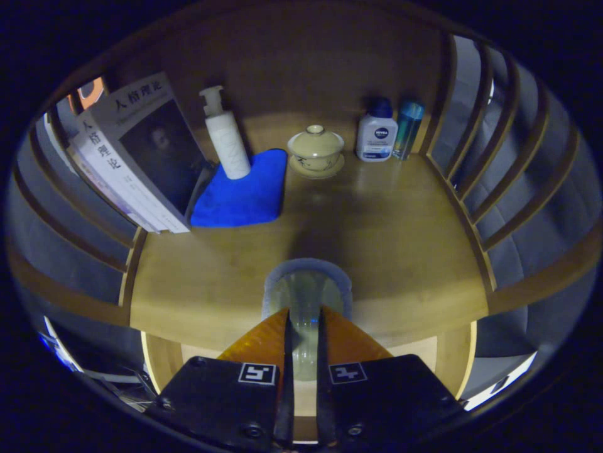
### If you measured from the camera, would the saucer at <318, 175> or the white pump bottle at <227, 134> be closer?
white pump bottle

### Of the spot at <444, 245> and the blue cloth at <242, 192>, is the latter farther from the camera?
Yes.

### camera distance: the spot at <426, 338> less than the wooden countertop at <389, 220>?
Yes.

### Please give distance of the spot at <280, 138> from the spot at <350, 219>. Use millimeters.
192

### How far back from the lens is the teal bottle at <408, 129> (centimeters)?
26.1

